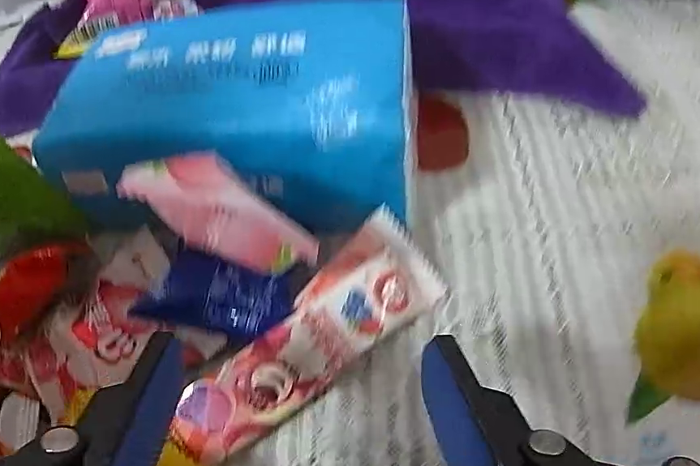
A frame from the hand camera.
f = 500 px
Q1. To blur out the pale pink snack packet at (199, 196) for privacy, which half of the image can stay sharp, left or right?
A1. right

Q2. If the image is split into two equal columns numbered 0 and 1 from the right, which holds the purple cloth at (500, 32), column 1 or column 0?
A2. column 0

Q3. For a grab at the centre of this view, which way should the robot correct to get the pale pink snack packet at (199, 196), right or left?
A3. left

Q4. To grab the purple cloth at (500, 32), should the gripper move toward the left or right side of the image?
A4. right

